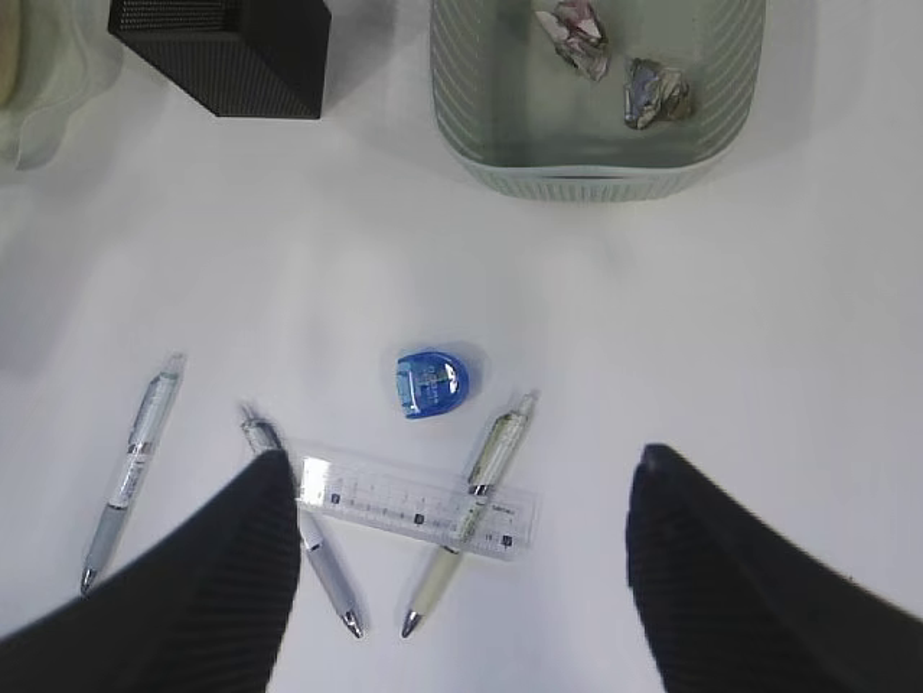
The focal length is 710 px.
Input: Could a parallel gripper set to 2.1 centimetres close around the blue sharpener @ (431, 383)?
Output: no
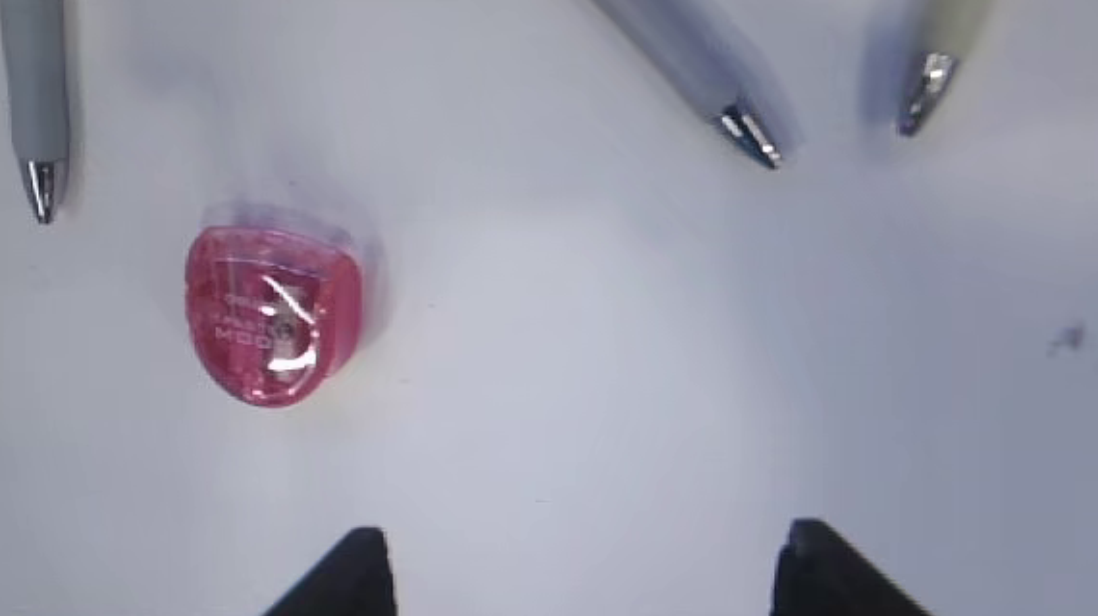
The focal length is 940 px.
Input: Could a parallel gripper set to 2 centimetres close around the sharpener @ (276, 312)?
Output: no
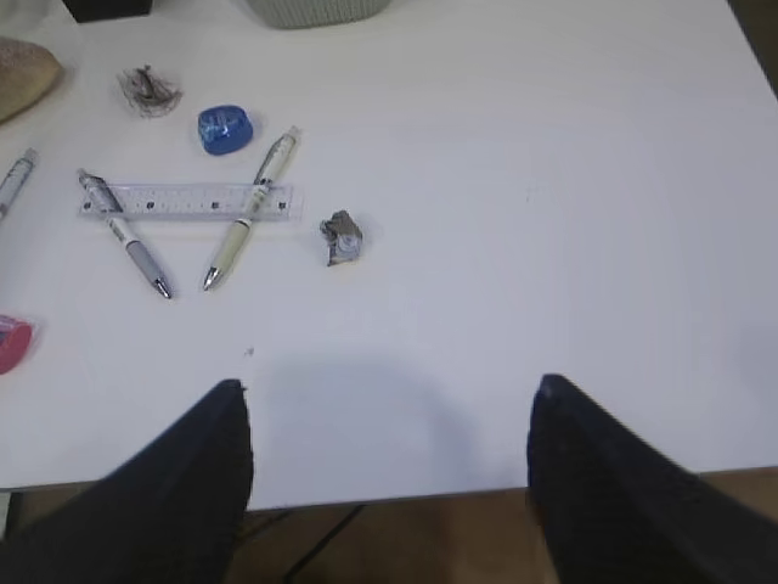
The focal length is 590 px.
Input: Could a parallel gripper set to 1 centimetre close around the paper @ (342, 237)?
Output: no
